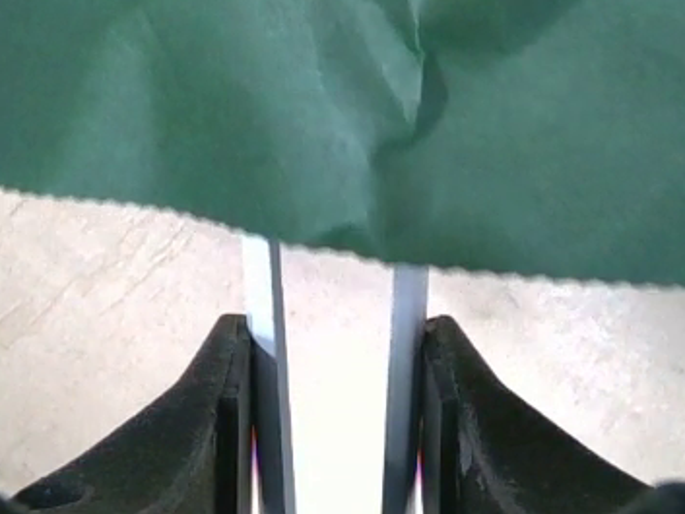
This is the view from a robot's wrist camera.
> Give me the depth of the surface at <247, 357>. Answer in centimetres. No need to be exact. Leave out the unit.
12
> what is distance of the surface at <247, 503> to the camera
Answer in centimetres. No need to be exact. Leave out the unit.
10
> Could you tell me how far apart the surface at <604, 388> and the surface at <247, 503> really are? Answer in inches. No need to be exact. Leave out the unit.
6
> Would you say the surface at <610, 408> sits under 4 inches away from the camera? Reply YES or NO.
NO
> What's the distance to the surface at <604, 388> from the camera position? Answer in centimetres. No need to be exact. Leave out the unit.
24
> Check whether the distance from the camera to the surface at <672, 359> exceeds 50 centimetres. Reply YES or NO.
NO
